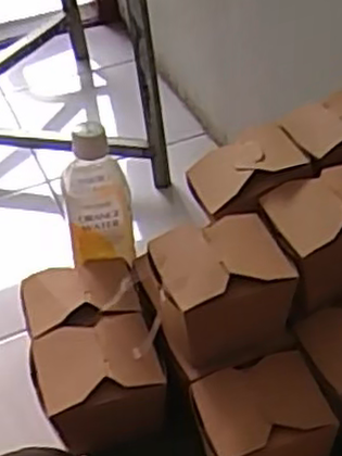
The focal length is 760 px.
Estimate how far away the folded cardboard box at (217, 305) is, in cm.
62.1
